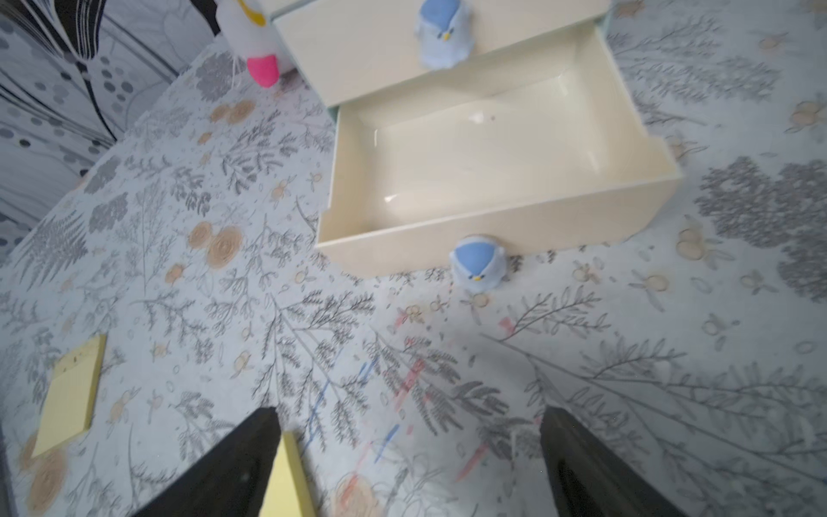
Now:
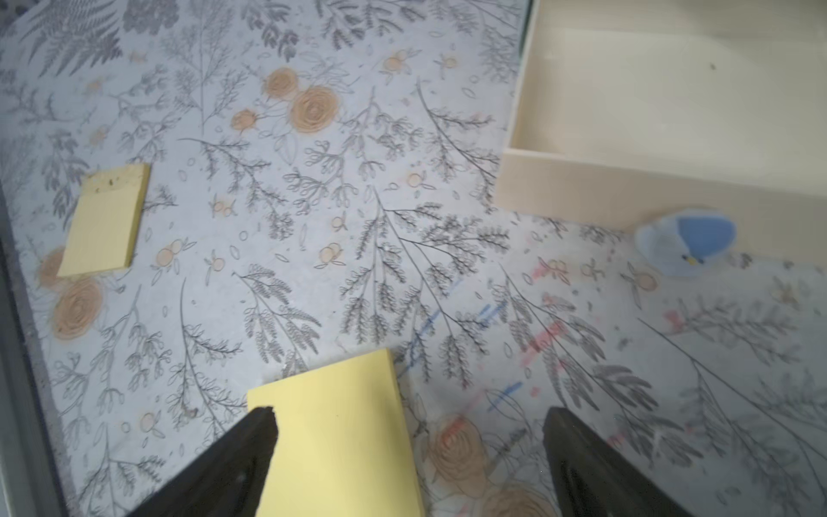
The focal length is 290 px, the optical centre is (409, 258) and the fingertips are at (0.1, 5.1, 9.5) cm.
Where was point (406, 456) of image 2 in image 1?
out of view
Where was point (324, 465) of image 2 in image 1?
out of view
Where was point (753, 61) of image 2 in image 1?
[520, 106]
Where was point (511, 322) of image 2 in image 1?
[384, 371]
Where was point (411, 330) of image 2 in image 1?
[308, 407]
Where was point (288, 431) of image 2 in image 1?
out of view
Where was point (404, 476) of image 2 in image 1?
out of view
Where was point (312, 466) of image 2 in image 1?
out of view
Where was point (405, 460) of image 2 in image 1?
out of view
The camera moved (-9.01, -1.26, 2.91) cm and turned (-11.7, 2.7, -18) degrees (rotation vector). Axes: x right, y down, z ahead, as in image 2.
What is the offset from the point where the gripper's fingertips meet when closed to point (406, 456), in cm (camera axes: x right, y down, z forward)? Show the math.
Match in image 1: out of view, so can't triangulate
Depth ≈ 13.4 cm
Right of the camera ≈ -0.1 cm
Down from the camera ≈ 8.5 cm
From the fingertips = (right, down, depth) − fingertips = (-0.1, 8.5, 13.4) − (0.1, 5.1, 9.5) = (-0.2, 3.4, 3.9) cm
Between the fingers? no
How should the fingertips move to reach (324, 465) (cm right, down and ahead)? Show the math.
Match in image 1: out of view, so can't triangulate
Depth ≈ 13.6 cm
Right of the camera ≈ -4.0 cm
Down from the camera ≈ 9.0 cm
From the fingertips = (right, down, depth) − fingertips = (-4.0, 9.0, 13.6) − (0.1, 5.1, 9.5) = (-4.1, 3.9, 4.1) cm
Between the fingers? no
